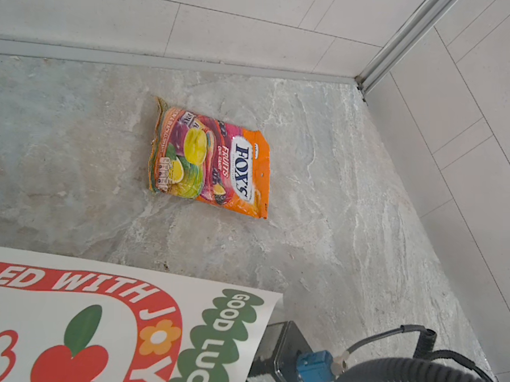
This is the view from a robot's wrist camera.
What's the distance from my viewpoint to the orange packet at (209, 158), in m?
0.501
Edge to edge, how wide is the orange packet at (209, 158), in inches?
6.3
